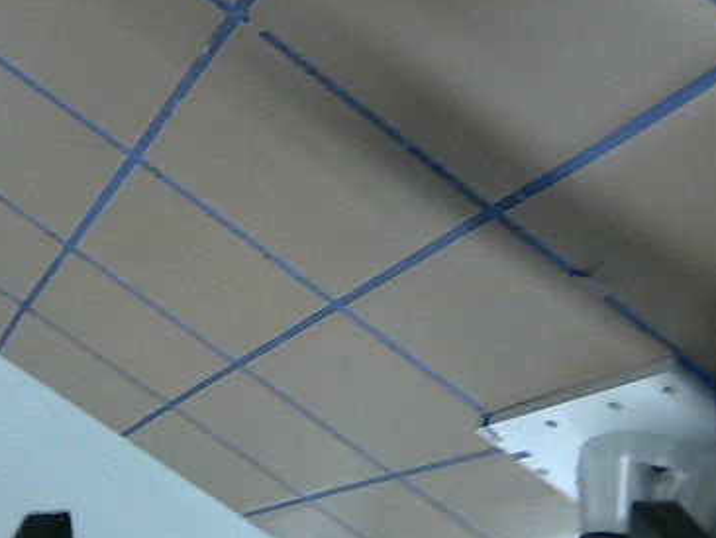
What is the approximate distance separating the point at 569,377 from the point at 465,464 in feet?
0.798

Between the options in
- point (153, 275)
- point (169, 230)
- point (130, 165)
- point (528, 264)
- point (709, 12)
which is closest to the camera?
point (709, 12)

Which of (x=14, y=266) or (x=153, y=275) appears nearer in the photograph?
(x=153, y=275)

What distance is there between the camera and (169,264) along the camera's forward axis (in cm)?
94.6

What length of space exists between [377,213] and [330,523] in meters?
0.729

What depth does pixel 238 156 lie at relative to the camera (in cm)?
75.4

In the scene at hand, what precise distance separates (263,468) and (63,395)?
352 millimetres

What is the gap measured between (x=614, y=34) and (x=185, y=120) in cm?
36.2

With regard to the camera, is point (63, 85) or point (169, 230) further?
point (169, 230)

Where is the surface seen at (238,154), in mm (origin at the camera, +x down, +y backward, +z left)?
(-96, -751, 100)

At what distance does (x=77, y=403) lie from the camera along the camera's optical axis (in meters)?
1.401

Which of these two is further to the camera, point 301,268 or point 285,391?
point 285,391

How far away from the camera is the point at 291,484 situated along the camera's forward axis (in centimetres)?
128.3

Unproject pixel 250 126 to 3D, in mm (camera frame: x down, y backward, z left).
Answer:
(-113, -718, 86)

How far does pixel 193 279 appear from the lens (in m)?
0.953

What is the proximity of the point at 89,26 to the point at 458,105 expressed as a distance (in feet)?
0.995

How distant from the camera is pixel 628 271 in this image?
68.4 centimetres

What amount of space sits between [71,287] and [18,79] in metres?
0.352

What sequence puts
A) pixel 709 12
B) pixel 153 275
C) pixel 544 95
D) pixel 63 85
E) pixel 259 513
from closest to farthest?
1. pixel 709 12
2. pixel 544 95
3. pixel 63 85
4. pixel 153 275
5. pixel 259 513

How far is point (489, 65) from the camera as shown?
0.581m

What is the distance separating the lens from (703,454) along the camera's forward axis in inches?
30.40

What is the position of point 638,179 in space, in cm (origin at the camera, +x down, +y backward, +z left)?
(-5.9, -61.0, -18.2)

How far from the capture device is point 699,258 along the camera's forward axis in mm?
645
